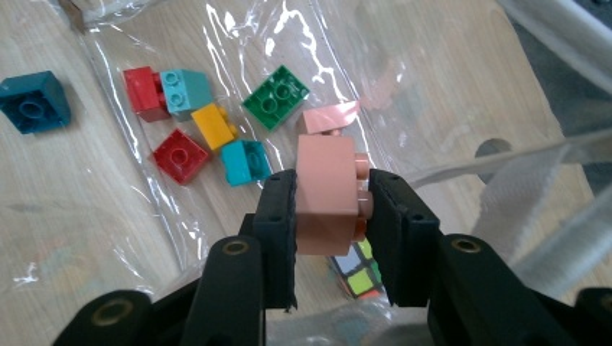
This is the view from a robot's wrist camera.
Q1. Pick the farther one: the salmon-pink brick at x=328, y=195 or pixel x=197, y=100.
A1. Pixel x=197, y=100

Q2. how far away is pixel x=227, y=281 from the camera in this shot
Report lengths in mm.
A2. 59 millimeters

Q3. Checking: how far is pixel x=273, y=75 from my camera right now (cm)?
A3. 25.1 centimeters

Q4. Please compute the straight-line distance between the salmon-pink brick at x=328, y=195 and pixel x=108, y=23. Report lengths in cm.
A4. 26.3 centimeters

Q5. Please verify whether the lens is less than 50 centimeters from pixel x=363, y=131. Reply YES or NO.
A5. YES

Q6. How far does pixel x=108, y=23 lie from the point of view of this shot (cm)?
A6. 25.4 centimeters

